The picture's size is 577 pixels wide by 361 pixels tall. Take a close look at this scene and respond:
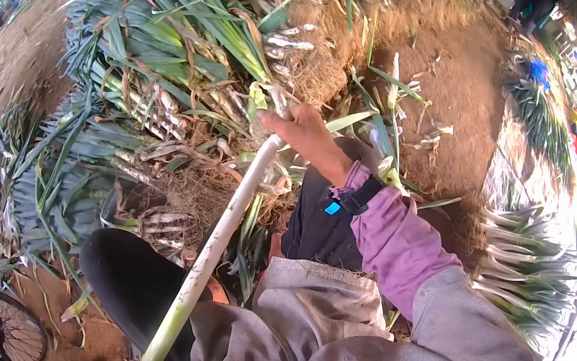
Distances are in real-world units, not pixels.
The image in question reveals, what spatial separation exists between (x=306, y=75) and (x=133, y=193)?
1.924ft

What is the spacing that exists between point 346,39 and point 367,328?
89.7 centimetres

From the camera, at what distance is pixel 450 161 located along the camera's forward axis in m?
0.89

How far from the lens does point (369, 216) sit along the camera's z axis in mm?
314

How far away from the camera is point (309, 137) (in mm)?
314

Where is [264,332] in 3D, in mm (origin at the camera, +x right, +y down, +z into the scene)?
(-36, 227, 313)

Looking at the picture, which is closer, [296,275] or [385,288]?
[385,288]

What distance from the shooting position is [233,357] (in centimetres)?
27.0

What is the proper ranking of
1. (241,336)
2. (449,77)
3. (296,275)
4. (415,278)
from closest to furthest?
(415,278), (241,336), (296,275), (449,77)

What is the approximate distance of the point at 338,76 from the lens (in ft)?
2.13

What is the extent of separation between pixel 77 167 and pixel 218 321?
661 mm

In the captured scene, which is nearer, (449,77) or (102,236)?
(102,236)

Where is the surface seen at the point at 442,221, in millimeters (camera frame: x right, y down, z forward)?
(575, 152, 773)

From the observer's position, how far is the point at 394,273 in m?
0.31

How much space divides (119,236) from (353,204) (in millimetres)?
397

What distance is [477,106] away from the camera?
1026 millimetres

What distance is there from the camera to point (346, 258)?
0.39 meters

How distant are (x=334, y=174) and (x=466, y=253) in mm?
720

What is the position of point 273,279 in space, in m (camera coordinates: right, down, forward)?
(-0.029, 0.190, 0.442)

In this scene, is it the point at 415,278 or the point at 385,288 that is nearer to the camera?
the point at 415,278

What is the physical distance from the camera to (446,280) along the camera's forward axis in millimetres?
228

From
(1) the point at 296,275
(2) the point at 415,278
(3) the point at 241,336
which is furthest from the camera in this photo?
(1) the point at 296,275

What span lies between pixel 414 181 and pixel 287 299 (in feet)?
2.31
